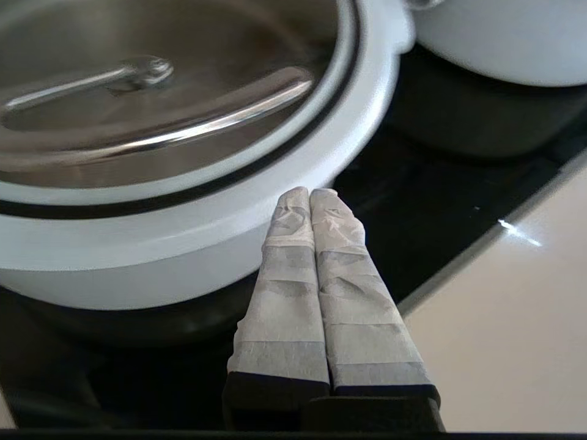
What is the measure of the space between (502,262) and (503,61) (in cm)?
20.0

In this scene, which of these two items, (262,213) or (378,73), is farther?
(378,73)

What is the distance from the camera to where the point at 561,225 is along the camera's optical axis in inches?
14.97

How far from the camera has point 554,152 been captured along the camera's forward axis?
420mm

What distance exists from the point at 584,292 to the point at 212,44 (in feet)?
1.275

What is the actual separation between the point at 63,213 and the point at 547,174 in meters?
0.423

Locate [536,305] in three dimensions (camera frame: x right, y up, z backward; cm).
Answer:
(20.0, -7.1, -33.8)

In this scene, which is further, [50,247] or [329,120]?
[329,120]

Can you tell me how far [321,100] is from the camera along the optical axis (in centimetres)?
21.9

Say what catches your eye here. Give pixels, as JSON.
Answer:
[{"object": "handle", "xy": [159, 137]}, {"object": "pot wall", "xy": [98, 275]}]

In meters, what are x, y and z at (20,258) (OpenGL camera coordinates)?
(-0.111, -0.015, -0.154)

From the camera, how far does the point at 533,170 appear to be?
404 millimetres

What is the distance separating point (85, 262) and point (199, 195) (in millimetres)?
55

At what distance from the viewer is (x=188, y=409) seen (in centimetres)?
24.0

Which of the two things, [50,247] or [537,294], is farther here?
[537,294]

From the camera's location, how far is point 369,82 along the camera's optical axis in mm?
227

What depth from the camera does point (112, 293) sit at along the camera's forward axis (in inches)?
8.89

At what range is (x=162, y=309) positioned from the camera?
26.8 centimetres
